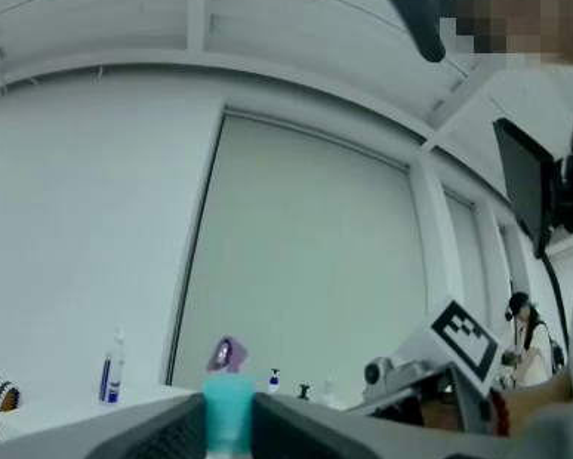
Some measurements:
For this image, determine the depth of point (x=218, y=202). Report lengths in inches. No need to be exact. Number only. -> 47
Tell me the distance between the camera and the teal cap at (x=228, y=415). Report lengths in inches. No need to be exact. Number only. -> 3
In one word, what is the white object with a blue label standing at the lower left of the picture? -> Bottle.
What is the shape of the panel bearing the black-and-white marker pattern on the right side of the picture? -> Square.
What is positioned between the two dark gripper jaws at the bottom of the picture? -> A teal object is positioned between the two dark gripper jaws.
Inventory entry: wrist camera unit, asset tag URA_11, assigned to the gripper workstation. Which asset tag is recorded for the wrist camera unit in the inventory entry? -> The recorded asset tag is URA_11.
